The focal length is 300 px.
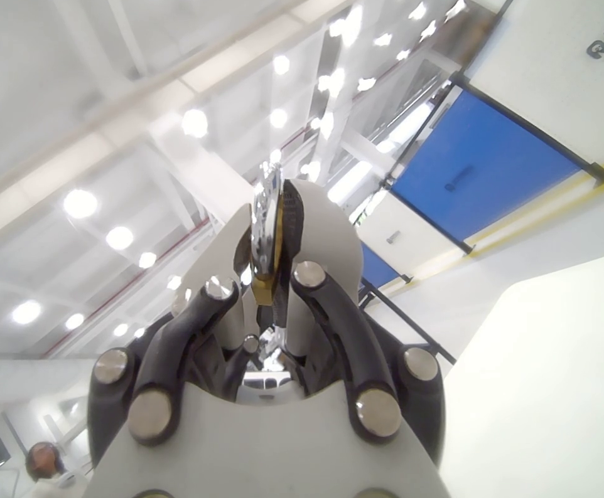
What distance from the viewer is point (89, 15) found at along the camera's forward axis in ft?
8.177

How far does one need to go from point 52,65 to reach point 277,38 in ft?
8.794

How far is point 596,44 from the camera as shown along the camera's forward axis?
1455 mm

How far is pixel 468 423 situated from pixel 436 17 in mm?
7887

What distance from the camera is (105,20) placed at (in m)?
2.624

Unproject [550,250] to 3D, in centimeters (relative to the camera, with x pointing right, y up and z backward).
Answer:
(161.1, -1.1, -203.7)

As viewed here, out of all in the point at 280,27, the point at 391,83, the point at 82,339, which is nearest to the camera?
the point at 280,27

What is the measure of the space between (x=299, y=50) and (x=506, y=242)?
13.403 feet

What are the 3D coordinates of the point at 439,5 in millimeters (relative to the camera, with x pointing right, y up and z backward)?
(2819, 4887, -5583)

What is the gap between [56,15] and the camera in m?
2.296

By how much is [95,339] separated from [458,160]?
703.8cm

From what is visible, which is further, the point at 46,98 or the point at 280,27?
the point at 280,27

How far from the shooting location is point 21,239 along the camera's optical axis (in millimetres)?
3472

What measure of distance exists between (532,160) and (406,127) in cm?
496.7

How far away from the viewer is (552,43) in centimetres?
158.1

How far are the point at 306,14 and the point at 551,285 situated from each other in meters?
4.689

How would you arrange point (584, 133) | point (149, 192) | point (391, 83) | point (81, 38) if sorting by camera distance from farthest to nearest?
1. point (391, 83)
2. point (149, 192)
3. point (81, 38)
4. point (584, 133)

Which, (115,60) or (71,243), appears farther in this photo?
(71,243)

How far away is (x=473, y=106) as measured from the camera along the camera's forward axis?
217.2cm

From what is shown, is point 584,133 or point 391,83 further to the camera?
point 391,83

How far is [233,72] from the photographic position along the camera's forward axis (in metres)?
3.542

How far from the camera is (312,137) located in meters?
6.398

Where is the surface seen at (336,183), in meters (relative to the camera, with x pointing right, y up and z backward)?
(0.822, 1.542, -7.094)
